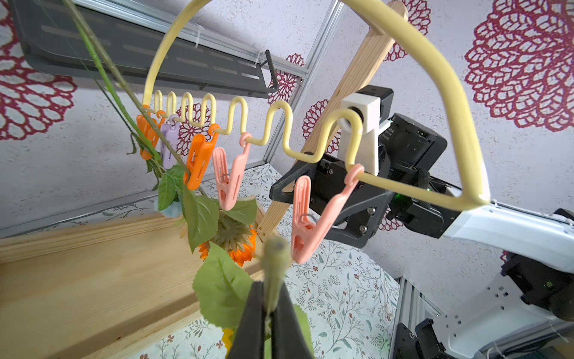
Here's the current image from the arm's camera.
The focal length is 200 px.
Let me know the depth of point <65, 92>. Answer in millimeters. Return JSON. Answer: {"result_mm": 345}
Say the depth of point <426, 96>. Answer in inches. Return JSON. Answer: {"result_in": 24.4}
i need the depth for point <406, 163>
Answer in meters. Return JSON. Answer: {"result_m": 0.253}
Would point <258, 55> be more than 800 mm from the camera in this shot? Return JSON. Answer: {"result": false}
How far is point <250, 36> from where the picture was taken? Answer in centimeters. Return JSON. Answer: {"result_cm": 54.4}
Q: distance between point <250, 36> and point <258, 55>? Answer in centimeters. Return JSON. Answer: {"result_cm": 4.7}
